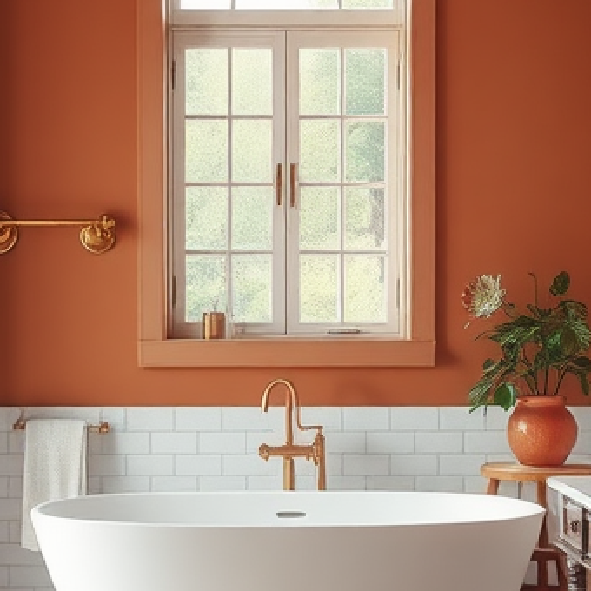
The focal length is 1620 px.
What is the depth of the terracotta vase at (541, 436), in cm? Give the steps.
Edge pixels: (541, 395), (541, 467)
True size ≈ 24.8 cm
Apparent size = 467 - 395 = 72 px
Depth = focal length · true size / apparent size = 1620 · 24.8 / 72 = 558.0 cm
